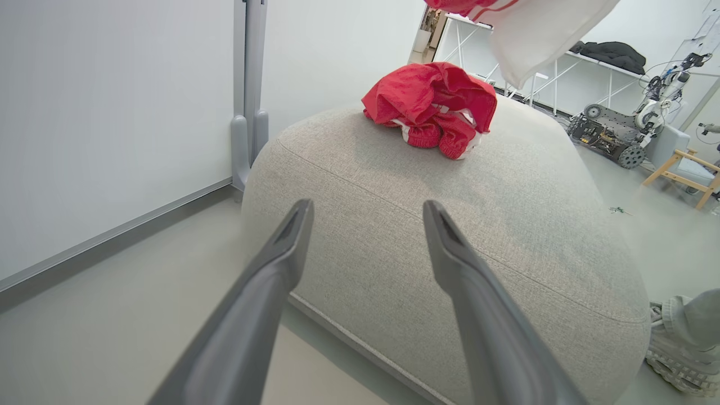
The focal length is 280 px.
**Give me the range from the camera to the grey post at 247,112. In centimetres, please. Tell me briefly.**
Estimated at 64.0 cm.

**Is the wheeled machine at 607,135 farther from the camera than the seat at 517,217, or is it the other way around? Tell me briefly.**
That's the wheeled machine.

**What is the range offset of the point at 487,185 behind the point at 296,249, in centimetres? Tell me briefly.**
27.2 cm more distance.

